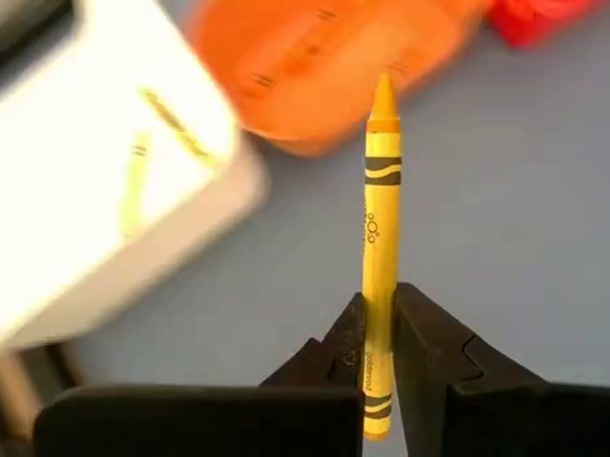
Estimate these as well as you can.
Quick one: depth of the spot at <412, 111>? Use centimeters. 25.9 cm
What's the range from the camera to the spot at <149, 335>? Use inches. 10.7 in
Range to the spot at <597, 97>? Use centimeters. 23.7 cm
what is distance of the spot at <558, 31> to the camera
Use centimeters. 24.9 cm
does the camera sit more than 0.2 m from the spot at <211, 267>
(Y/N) Y
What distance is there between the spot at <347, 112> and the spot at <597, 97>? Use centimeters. 15.0 cm
